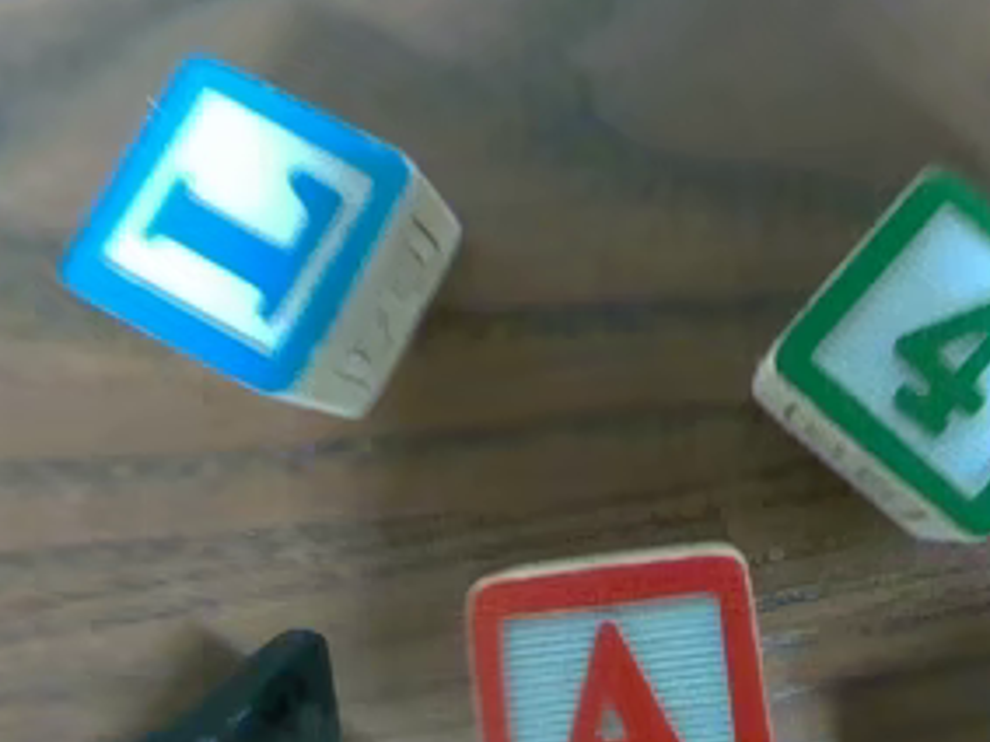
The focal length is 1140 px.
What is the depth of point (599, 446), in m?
0.150
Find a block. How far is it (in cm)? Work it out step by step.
Position in the image: (267, 243)
Opposite edges: (204, 363), (331, 118)
Size in pixels = √((331 − 204)² + (363 − 118)²) = 276 px
Physical size ≈ 3.0 cm
Distance = focal length × physical size / size in pixels = 1140 × 3.0 / 276 = 12.4 cm
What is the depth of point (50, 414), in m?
0.152
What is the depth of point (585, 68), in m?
0.160
